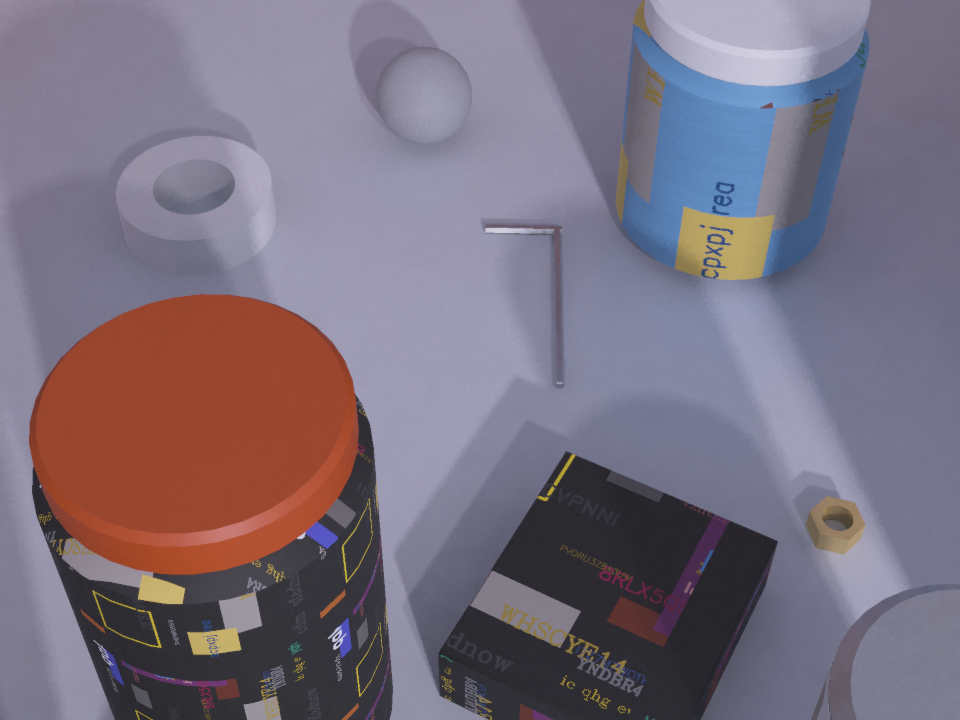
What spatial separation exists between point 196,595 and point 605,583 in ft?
0.52

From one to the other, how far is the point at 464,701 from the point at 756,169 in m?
0.21

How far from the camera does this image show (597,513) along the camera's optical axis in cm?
46.6

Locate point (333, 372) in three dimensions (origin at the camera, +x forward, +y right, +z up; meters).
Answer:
(0.348, -0.035, -0.003)

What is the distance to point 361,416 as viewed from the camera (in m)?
0.36

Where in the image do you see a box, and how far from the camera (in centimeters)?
(606, 606), 44.3 centimeters

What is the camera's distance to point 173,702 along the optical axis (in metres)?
0.37

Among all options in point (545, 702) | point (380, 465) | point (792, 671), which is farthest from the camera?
point (380, 465)

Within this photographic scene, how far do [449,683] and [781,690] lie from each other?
103 mm

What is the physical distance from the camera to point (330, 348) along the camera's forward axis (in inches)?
13.89

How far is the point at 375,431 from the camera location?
1.712ft

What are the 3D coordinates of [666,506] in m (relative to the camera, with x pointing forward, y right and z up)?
(0.467, 0.059, -0.046)

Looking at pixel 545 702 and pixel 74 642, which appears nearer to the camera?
pixel 545 702

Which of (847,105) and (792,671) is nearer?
(792,671)

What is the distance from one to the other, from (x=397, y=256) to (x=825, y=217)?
0.17 metres

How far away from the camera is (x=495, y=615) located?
0.44m

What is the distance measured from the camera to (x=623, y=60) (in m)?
0.66

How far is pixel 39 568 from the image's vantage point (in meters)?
0.48

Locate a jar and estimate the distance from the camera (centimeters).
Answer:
(216, 515), 32.1 centimeters
